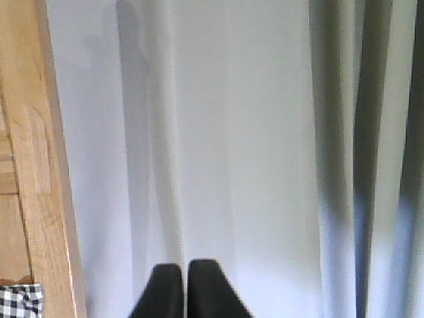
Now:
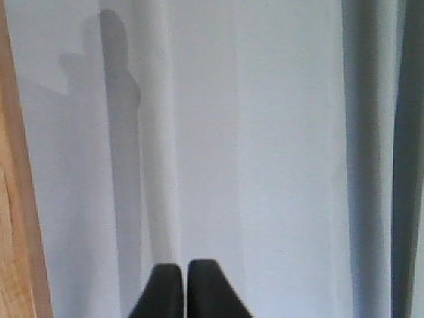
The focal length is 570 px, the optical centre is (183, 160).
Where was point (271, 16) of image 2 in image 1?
[253, 5]
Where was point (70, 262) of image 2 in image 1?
[90, 205]
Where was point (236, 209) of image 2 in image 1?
[225, 161]
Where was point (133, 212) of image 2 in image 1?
[142, 165]
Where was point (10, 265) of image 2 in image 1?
[47, 198]
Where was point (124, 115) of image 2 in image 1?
[135, 85]
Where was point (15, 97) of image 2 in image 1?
[52, 66]
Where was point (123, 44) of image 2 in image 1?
[135, 27]
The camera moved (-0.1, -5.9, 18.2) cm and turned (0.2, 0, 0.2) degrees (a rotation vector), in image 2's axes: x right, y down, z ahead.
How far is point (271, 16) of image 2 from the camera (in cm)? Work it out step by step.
Match in image 1: (253, 5)
Lens distortion: small
Without the rotation = (253, 5) rotated by (-0.2, 0, -0.2) degrees = (252, 7)
Disparity in x = 252 - 271 = -19 px
Pixels from centre = 252 - 183 = 69 px
Depth = (focal length · move right - pixels from centre · move ahead) / disparity = (570 · (-0.1) - 69 · 18.2) / (-19) = (-57 - 1255.8) / (-19) = -1312.8 / (-19) = 69.1 cm
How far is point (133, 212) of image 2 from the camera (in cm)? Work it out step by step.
Match in image 1: (142, 165)
Lens distortion: small
Without the rotation = (142, 165) rotated by (-0.2, 0, -0.2) degrees = (142, 167)
Disparity in y = 167 - 212 = -45 px
Pixels from centre = 167 - 160 = 7 px
Depth = (focal length · move down - pixels from centre · move ahead) / disparity = (570 · (-5.9) - 7 · 18.2) / (-45) = (-3363 - 127.4) / (-45) = -3490.4 / (-45) = 77.6 cm
